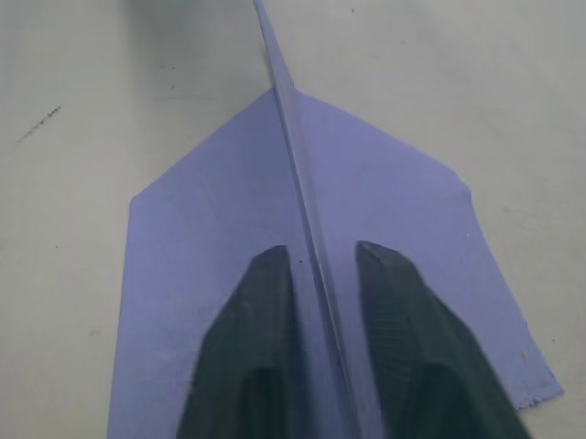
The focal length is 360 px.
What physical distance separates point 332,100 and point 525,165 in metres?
0.07

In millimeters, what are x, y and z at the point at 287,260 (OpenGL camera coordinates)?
(-2, -11, -93)

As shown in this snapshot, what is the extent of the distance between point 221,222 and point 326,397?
0.05 meters

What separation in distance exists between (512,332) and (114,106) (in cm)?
14.7

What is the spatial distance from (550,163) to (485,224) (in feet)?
0.15

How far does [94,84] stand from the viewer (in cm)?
13.0

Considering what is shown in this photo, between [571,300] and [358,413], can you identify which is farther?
[571,300]

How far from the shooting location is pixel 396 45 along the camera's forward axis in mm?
153

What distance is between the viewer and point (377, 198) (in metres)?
0.11

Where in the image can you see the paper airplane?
(302,275)

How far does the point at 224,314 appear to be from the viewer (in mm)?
73

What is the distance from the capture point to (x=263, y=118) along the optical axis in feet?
0.41

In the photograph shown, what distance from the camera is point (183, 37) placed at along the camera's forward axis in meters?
0.15

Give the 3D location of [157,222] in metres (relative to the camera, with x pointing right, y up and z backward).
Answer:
(-0.040, -0.002, -0.104)

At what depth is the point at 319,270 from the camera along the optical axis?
0.10 m

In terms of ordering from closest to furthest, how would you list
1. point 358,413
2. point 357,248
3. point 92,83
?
point 358,413 → point 357,248 → point 92,83

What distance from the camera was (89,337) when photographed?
0.292 feet

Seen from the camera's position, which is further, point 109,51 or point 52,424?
point 109,51
